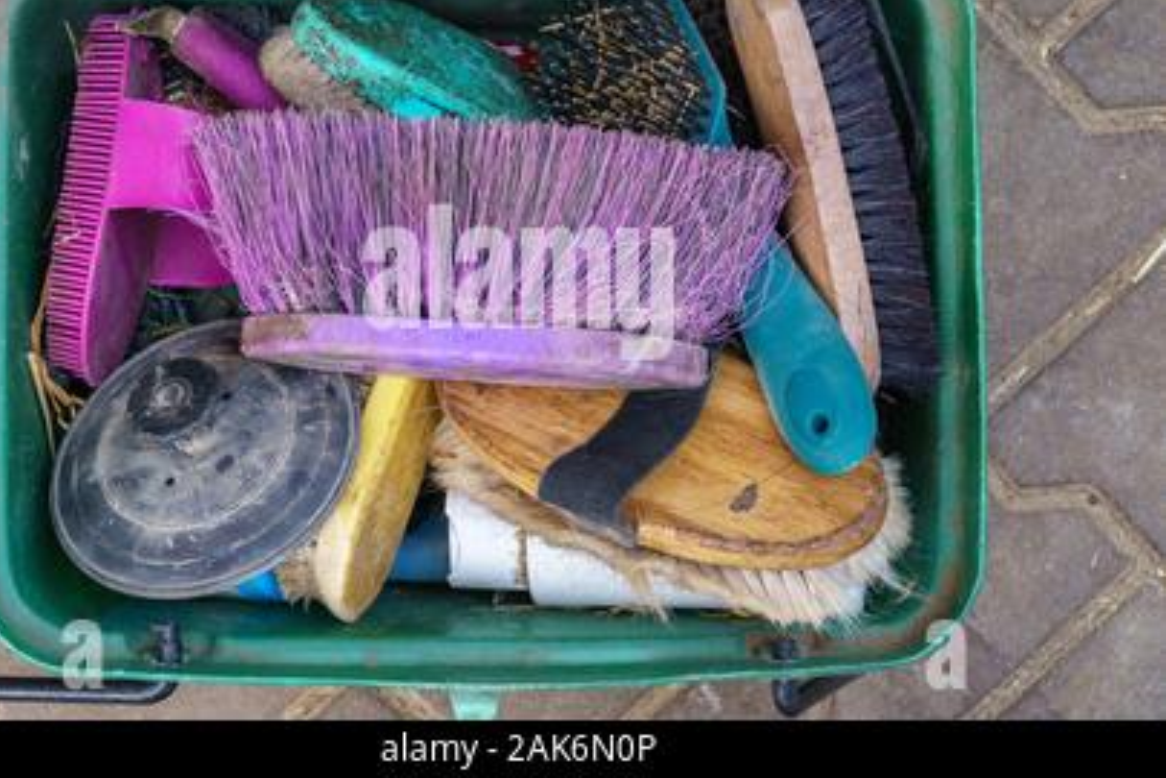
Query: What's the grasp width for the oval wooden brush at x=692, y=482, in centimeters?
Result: About 8.6 centimeters across.
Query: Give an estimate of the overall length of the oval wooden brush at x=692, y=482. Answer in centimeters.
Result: About 19.2 centimeters.
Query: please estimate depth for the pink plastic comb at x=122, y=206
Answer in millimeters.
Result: I'd say 1109 millimeters.
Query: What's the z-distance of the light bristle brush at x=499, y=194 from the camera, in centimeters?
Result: Somewhere near 104.3 centimeters.
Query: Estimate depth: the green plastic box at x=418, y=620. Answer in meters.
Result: The camera is 1.152 meters from the green plastic box at x=418, y=620.
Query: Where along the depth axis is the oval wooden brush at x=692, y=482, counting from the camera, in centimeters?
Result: Around 109.5 centimeters.
